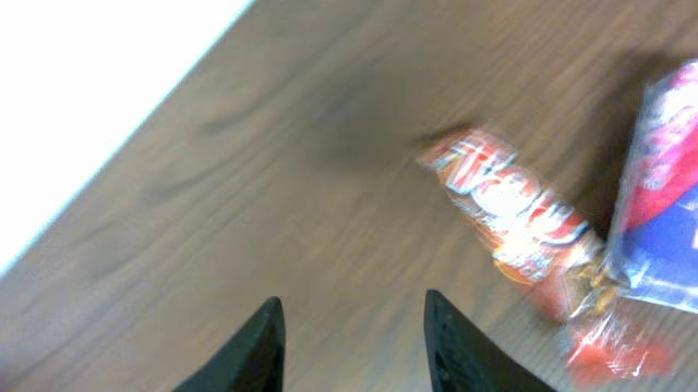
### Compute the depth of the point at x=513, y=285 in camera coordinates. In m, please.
0.219 m.

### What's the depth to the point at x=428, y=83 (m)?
0.260 m.

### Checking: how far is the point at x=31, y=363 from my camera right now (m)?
0.292 m.

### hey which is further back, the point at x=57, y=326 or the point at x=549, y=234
The point at x=57, y=326.

